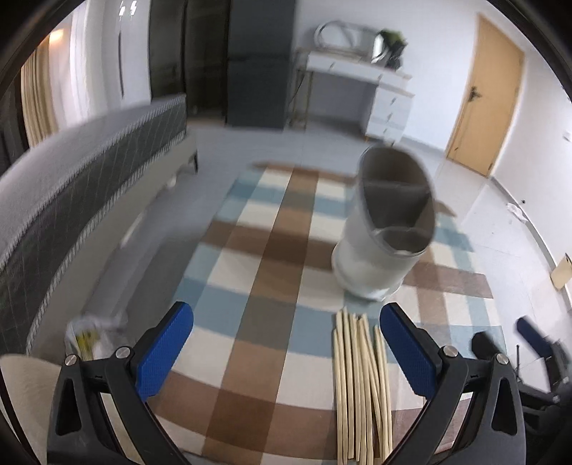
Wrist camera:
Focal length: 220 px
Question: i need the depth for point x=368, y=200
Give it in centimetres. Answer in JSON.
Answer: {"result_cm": 23.5}

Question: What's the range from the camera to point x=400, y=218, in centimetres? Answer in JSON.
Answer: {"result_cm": 25.3}

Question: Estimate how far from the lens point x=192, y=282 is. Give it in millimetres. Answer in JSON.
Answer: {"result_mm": 286}

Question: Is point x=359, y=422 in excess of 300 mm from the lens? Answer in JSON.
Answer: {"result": false}

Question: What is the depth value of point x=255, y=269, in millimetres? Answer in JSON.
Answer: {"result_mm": 312}

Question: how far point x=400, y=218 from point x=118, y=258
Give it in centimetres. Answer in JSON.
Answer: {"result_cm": 91.7}

